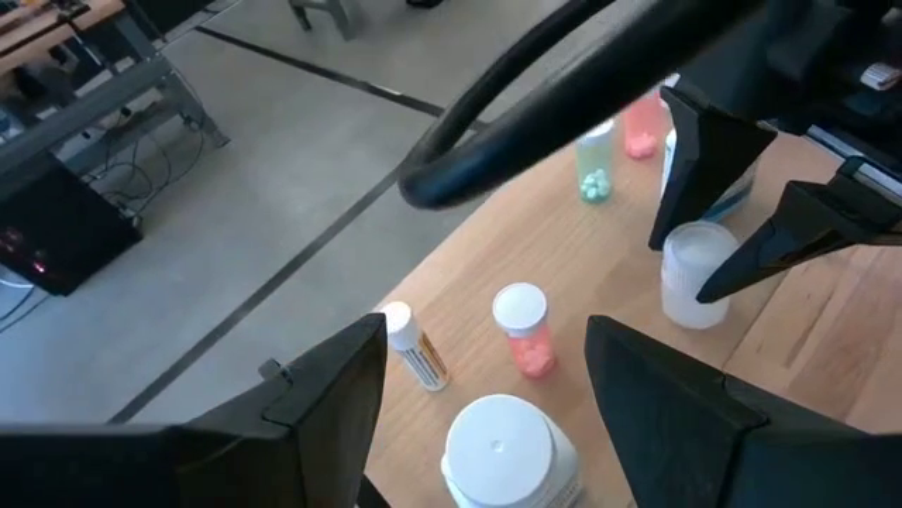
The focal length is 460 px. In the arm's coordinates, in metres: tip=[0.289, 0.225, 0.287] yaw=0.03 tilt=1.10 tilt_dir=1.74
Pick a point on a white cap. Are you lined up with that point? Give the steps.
White cap: at (522, 304)
Where the gripper would land if lowered straight down: (539, 440)
Error right in the picture ≈ -0.002 m
Error up in the picture ≈ 0.073 m
Picture right, in the arm's axes = (cos(yaw), sin(yaw)) = (cos(0.03), sin(0.03)) = (1.000, 0.030)
Picture up, in the arm's axes = (-sin(yaw), cos(yaw)) = (-0.030, 1.000)
Move = error right * picture right + error up * picture up = -0.002 * (1.000, 0.030) + 0.073 * (-0.030, 1.000) = (-0.004, 0.073) m
New position = tip + move = (0.289, 0.225) + (-0.004, 0.073) = (0.285, 0.298) m
Distance to move = sqrt((-0.004)^2 + 0.073^2) = 0.073 m
Lined up (within 0.02 m)? 0.073 >= 0.02, so no
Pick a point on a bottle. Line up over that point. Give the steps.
Bottle: at (409, 340)
Where the gripper would land if lowered straight down: (539, 440)
Error right in the picture ≈ -0.060 m
Error up in the picture ≈ 0.064 m
Picture right, in the arm's axes = (cos(yaw), sin(yaw)) = (cos(0.03), sin(0.03)) = (1.000, 0.030)
Picture up, in the arm's axes = (-sin(yaw), cos(yaw)) = (-0.030, 1.000)
Move = error right * picture right + error up * picture up = -0.060 * (1.000, 0.030) + 0.064 * (-0.030, 1.000) = (-0.062, 0.062) m
New position = tip + move = (0.289, 0.225) + (-0.062, 0.062) = (0.227, 0.287) m
Distance to move = sqrt((-0.062)^2 + 0.062^2) = 0.088 m
Lined up before the move (within 0.02 m)? 0.088 >= 0.02, so no
